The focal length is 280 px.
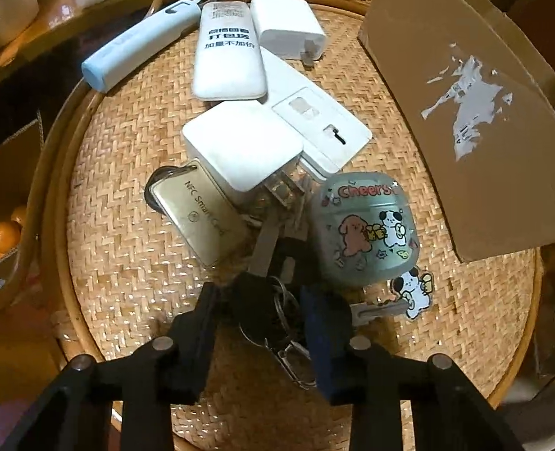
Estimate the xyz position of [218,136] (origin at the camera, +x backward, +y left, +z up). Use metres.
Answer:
(-0.134, 0.030, 0.045)

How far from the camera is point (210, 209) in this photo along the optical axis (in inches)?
5.38

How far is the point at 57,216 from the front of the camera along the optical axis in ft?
0.43

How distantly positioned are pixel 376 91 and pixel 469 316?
191 mm

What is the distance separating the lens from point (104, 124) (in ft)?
0.52

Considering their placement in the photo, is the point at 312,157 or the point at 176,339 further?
the point at 312,157

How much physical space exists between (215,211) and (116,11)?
28.8 cm

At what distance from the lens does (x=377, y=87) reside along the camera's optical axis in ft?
0.68

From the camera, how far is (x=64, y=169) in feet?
0.47

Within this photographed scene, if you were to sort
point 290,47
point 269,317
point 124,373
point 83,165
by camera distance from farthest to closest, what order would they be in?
point 290,47 > point 83,165 > point 269,317 > point 124,373

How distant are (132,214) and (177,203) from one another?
0.03 metres

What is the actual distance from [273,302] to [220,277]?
0.03 metres

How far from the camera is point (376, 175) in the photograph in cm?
14.2

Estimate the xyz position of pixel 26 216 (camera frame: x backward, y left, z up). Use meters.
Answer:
(-0.118, 0.152, 0.005)

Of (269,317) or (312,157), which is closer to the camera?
(269,317)

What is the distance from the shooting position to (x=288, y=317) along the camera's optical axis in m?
0.12

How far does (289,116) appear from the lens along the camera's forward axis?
6.19 inches

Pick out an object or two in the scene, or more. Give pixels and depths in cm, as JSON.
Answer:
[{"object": "light blue stick-shaped case", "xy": [139, 45], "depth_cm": 15.5}, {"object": "beige NFC smart card tag", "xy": [202, 218], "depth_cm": 13.5}, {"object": "round woven rattan chair seat", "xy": [130, 268], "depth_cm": 13.1}, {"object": "white flat card sleeve", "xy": [319, 115], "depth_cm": 16.2}, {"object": "black fob", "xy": [272, 308], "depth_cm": 12.2}, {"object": "white square plug charger", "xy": [245, 151], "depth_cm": 13.5}]
